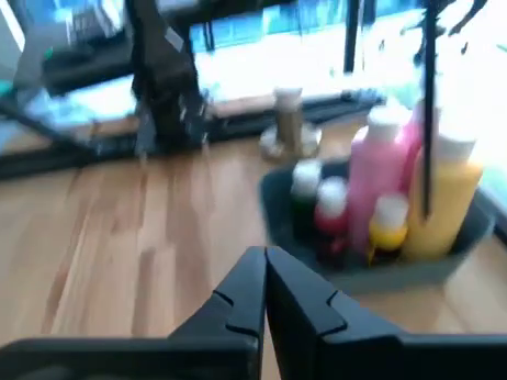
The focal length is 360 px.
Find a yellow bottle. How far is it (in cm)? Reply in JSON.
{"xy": [455, 171], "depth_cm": 27.7}
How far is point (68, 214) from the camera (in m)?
0.523
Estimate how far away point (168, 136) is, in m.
0.604
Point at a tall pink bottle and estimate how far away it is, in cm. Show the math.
Position in the image: (378, 149)
Edge pixels: (349, 176), (401, 182)
Apparent size = sqrt((401 - 349)^2 + (182 - 176)^2) = 52 px
True size ≈ 4.6 cm
Distance from the camera = focal length * true size / apparent size = 360 * 4.6 / 52 = 31.8 cm
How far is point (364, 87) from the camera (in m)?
0.670
